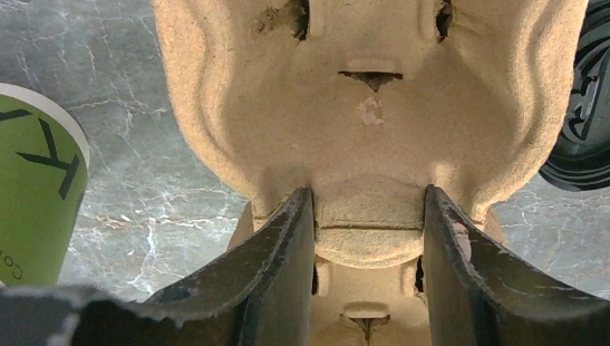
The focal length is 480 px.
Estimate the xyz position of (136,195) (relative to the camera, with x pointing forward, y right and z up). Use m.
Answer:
(0.238, -0.077, -0.010)

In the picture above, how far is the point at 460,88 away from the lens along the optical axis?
0.143 metres

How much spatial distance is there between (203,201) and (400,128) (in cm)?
12.6

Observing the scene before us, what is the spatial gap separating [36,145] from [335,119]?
0.104m

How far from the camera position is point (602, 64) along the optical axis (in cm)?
19.7

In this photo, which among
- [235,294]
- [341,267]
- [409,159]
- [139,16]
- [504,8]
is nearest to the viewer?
[235,294]

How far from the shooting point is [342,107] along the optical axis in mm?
155

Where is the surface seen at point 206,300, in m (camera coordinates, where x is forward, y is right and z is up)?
(0.075, -0.014, -0.019)

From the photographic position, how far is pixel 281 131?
0.146 meters

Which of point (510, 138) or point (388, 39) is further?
point (388, 39)

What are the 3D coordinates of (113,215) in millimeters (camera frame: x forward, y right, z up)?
(243, -89, -20)

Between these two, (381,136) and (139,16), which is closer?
(381,136)

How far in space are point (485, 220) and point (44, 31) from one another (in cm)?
17.4

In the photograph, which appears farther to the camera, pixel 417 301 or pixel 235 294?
pixel 417 301

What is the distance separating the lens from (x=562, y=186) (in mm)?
221

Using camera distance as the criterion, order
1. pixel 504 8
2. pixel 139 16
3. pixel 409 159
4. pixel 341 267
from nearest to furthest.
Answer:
pixel 504 8, pixel 409 159, pixel 341 267, pixel 139 16

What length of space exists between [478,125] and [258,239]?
73 millimetres

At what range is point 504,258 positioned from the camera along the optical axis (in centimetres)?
8.7

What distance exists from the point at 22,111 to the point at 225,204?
9.4 cm

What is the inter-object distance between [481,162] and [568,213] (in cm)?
17.9

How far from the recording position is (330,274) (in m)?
0.164

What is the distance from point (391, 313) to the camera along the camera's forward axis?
0.171 metres

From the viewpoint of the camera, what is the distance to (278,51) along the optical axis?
0.149 meters
